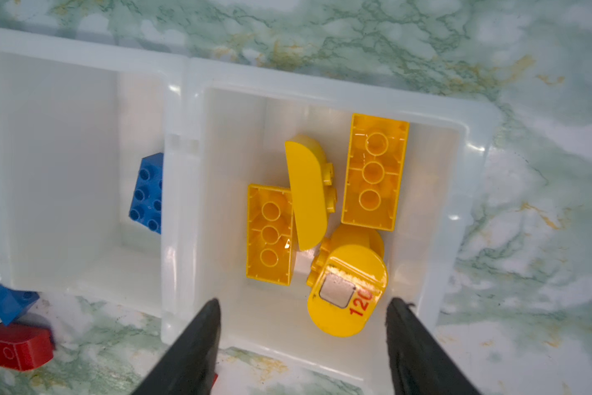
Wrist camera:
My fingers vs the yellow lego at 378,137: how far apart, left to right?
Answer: right: 4.5 cm
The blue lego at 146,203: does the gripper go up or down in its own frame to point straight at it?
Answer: down
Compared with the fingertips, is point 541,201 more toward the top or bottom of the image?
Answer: top
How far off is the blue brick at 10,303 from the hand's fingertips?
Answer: 34.9 cm
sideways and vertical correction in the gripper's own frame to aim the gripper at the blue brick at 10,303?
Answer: left: 28.5 cm / down: 15.7 cm
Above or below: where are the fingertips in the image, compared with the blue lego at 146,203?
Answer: below
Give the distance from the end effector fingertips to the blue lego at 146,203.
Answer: 16.0 cm
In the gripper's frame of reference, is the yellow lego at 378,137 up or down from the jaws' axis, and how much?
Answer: up: 2.5 cm
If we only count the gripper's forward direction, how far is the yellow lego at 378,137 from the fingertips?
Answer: 8.4 cm
